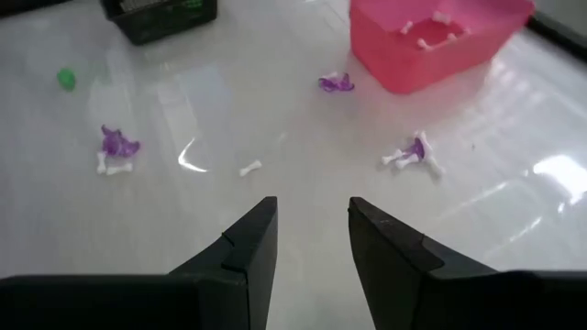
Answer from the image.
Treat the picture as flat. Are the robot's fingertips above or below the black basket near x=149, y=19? Below.
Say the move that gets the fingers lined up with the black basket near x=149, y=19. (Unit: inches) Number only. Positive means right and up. (-8.0, 3.8)
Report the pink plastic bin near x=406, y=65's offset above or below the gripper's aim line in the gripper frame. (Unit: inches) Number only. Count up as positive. 1.6
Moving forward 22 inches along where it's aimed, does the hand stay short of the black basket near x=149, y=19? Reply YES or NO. NO.
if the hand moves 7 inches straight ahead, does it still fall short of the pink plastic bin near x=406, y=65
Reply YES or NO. YES.
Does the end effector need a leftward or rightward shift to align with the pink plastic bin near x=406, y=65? right
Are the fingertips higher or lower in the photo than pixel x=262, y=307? Higher.
